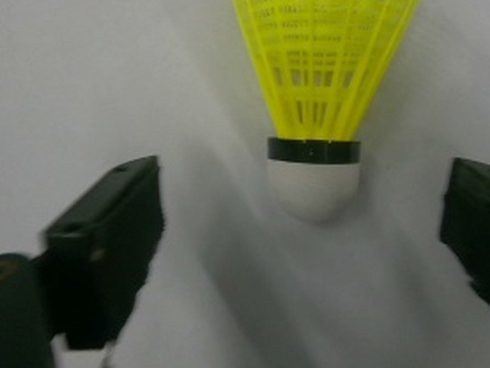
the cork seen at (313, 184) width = 24mm
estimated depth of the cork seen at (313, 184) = 101mm
